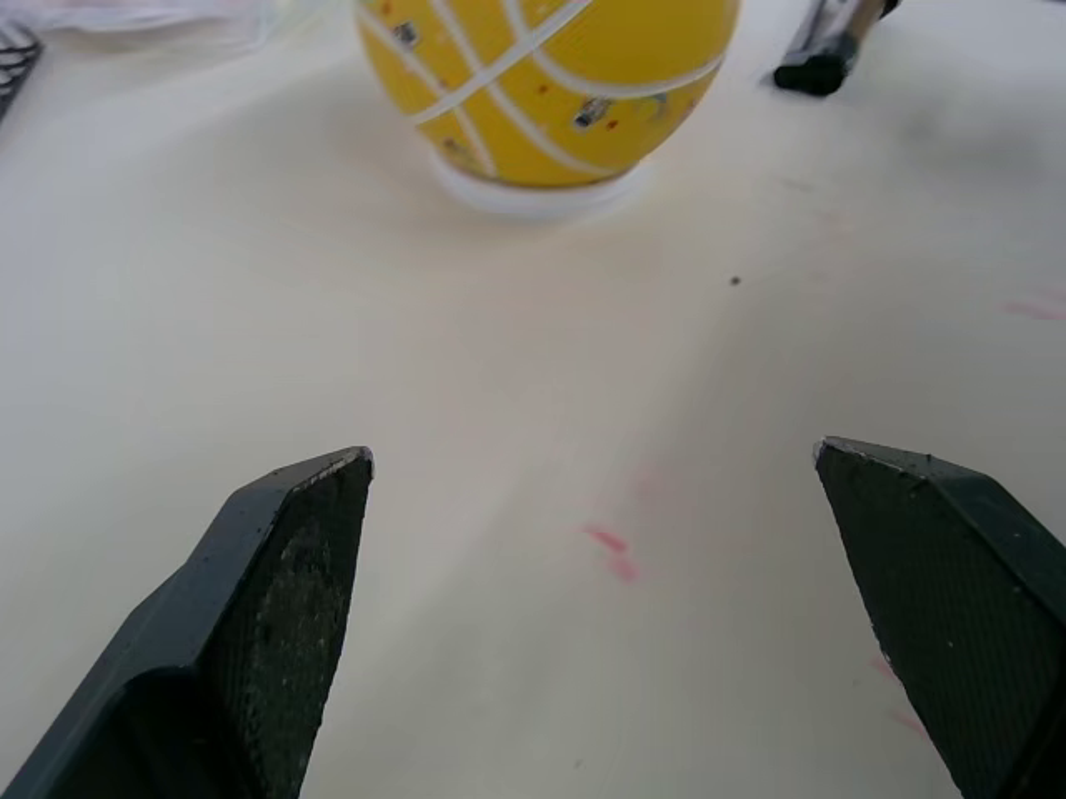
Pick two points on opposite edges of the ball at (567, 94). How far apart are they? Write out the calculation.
True span ≈ 13.8 cm
Edge pixels: (388, 94), (703, 94)
Span in pixels = 703 − 388 = 315 px
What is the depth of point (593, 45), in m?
0.24
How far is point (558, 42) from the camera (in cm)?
23.9
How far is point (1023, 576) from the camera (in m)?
0.06
